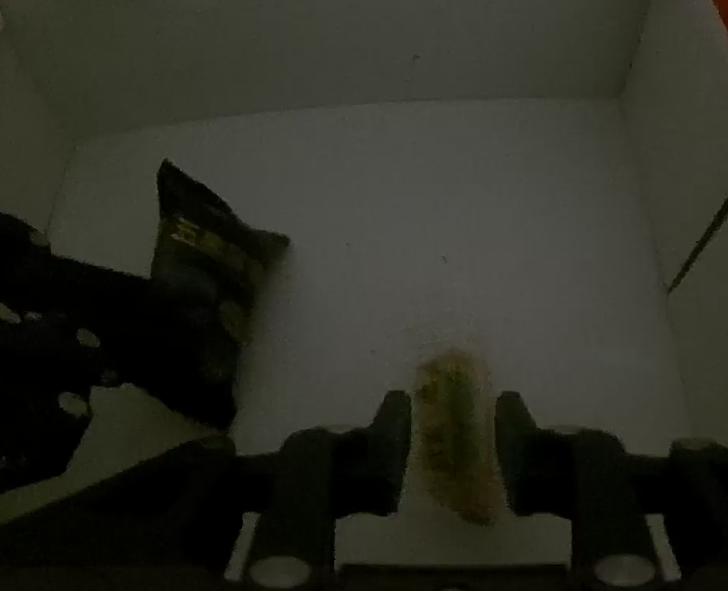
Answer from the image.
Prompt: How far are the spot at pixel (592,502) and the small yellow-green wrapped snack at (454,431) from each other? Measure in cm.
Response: 9.5 cm

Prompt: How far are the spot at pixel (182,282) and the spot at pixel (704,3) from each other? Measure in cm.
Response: 18.6 cm

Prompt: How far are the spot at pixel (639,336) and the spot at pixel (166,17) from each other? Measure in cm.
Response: 22.3 cm

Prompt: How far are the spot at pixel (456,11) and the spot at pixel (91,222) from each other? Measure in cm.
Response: 18.3 cm

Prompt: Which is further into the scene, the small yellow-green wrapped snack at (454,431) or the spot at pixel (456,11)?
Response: The spot at pixel (456,11)

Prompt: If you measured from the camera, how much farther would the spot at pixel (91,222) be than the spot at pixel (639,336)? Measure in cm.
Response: 5.4 cm

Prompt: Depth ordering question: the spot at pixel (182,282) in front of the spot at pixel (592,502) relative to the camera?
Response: No

